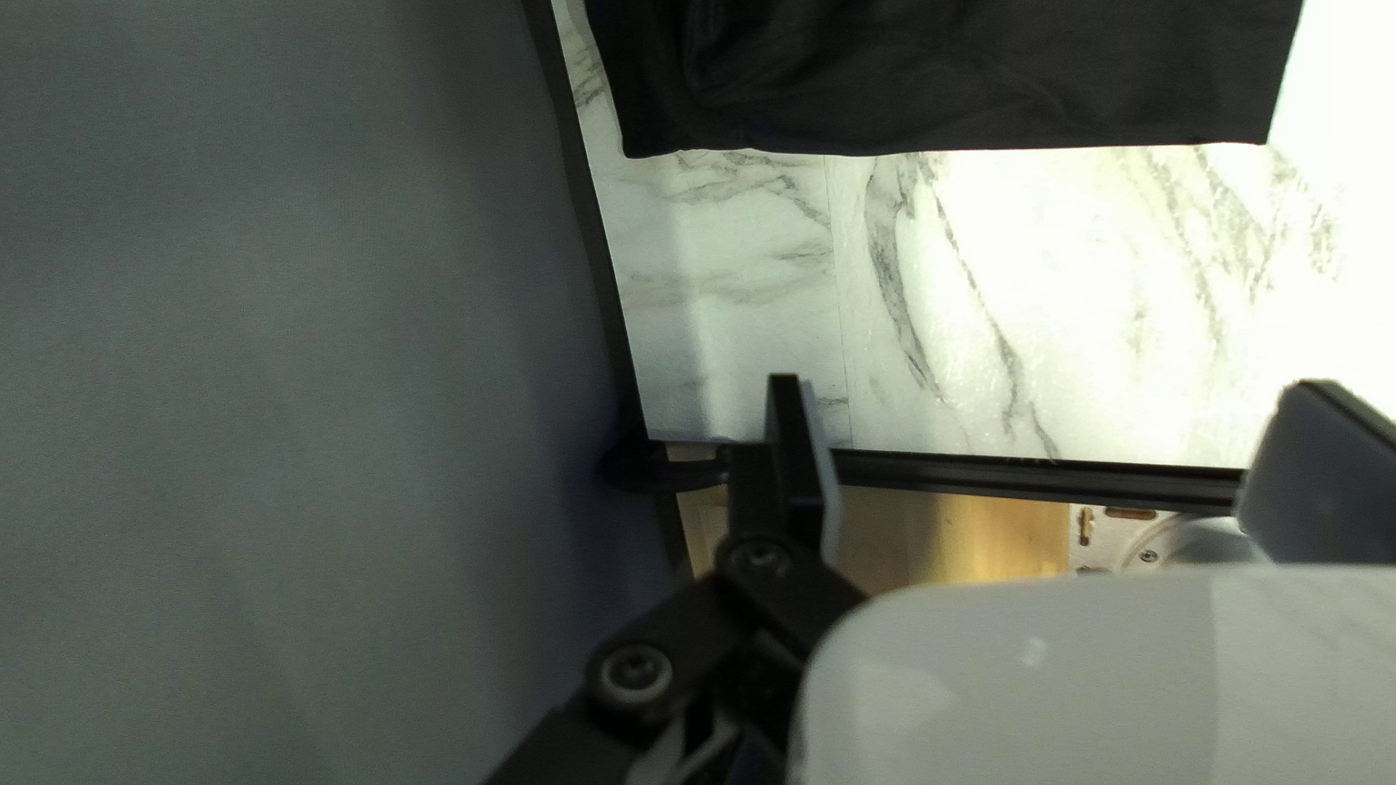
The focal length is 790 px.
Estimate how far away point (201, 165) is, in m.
0.32
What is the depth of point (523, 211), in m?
0.49
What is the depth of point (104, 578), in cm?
29.2
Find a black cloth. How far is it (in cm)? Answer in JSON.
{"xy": [840, 77], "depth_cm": 42.1}
